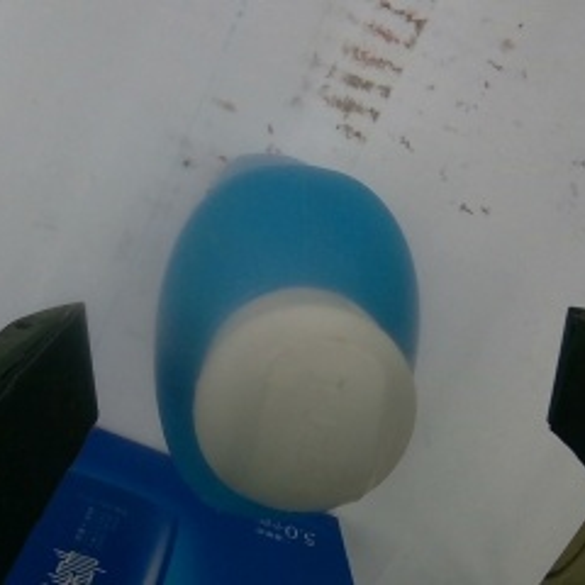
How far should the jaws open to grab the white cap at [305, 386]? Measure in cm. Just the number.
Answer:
3
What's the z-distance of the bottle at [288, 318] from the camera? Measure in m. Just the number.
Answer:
0.08
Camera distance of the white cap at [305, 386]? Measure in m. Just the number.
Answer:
0.07
